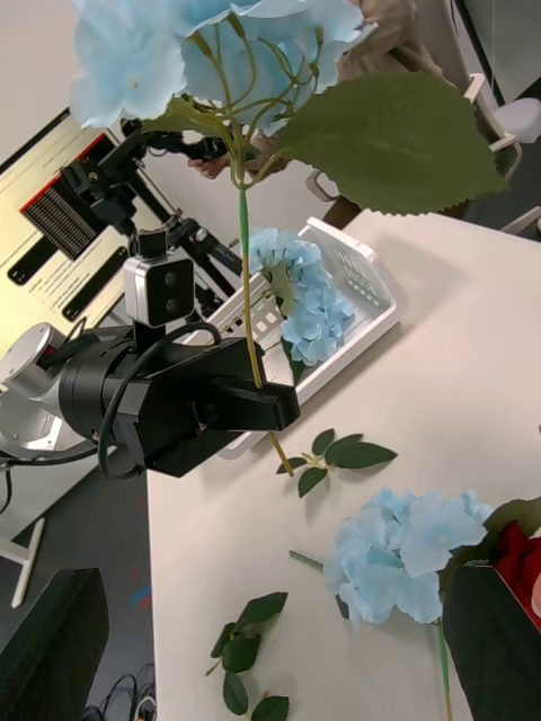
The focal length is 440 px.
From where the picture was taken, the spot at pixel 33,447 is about 16.1 inches away.
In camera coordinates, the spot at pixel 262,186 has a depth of 86.7 inches.
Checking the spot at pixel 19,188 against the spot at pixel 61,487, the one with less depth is the spot at pixel 19,188.
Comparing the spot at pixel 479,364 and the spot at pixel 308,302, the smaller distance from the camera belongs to the spot at pixel 479,364.
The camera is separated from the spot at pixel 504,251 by 23.7 inches.
